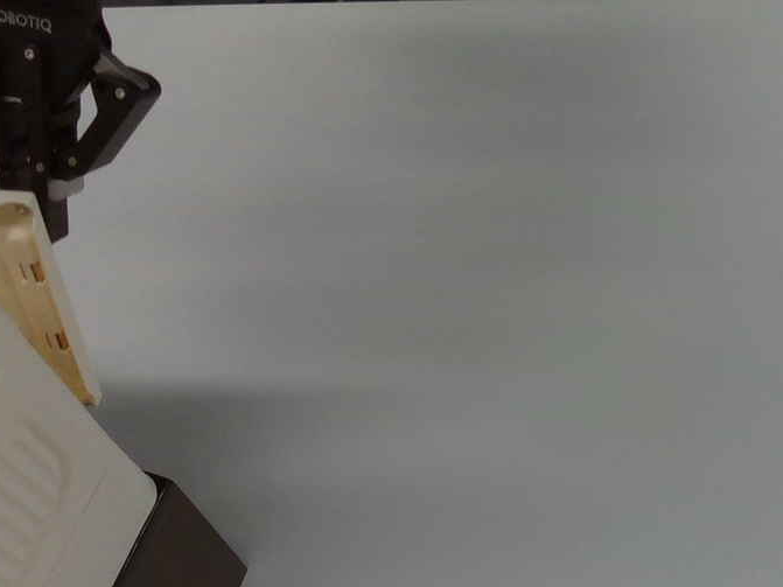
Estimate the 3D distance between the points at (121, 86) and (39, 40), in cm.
4.5
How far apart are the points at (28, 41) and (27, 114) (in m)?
0.036
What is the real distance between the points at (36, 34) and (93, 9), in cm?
3.0
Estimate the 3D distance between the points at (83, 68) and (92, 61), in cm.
0.6
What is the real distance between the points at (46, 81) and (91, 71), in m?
0.023
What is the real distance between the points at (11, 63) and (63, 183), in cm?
6.3
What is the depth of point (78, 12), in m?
0.495
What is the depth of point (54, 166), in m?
0.530
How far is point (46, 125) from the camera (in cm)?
51.5
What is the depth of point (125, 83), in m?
0.504
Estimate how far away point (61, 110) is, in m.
0.536
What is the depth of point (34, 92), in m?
0.507
